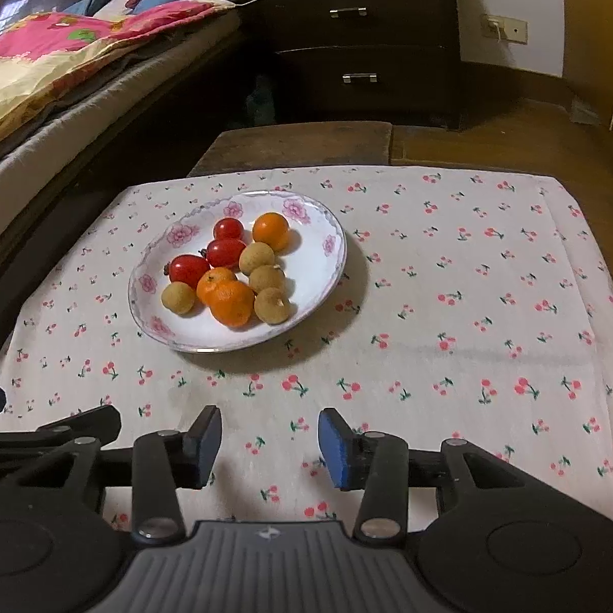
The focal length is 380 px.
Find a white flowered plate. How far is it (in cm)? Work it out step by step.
Location: (314, 258)
Edge pixels: (131, 313), (341, 229)
Apparent size = √((341 - 131)² + (313 - 229)²) = 226 px
Actual size ≈ 18.0 cm
Distance = focal length · actual size / apparent size = 380 · 18.0 / 226 = 30.3 cm
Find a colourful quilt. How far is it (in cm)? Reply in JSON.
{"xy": [43, 56], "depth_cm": 49.3}
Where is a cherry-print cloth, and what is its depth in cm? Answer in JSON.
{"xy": [472, 317], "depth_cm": 25.0}
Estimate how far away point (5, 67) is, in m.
0.51
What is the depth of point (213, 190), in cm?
43.4
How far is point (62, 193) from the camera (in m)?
0.43
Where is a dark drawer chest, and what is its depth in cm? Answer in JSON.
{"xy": [359, 47], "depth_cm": 76.0}
